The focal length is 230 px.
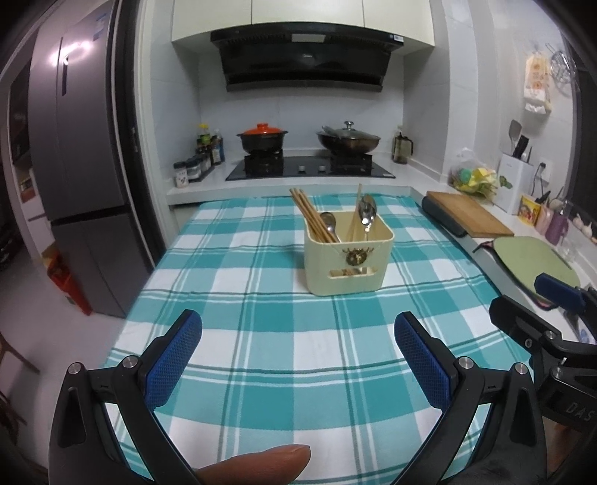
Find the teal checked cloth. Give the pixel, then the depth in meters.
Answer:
(261, 336), 0.369 meters

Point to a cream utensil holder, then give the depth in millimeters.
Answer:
(349, 257), 397 millimeters

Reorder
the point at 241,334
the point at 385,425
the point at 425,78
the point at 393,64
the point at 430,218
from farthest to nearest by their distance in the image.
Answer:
the point at 393,64 → the point at 425,78 → the point at 430,218 → the point at 241,334 → the point at 385,425

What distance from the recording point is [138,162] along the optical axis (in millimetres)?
679

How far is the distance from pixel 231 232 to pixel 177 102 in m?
0.77

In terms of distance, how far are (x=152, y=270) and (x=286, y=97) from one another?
1188 millimetres

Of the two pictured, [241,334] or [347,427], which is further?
[241,334]

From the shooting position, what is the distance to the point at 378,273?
16.81 inches

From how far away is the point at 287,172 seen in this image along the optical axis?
38.81 inches

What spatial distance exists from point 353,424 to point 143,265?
110.9cm

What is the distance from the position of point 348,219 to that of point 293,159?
2.727 feet

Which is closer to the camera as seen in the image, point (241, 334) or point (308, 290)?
point (241, 334)

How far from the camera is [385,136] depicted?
126.7 centimetres

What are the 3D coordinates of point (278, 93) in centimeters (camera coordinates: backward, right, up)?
(-111.9, -10.2, 88.6)

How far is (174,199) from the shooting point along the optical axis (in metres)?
0.85

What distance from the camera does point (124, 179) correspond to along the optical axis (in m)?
0.71

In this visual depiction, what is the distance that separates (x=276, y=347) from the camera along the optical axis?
350 millimetres

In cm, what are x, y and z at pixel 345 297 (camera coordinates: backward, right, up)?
(-44.2, 9.7, -10.0)

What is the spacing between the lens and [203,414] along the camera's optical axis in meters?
0.24
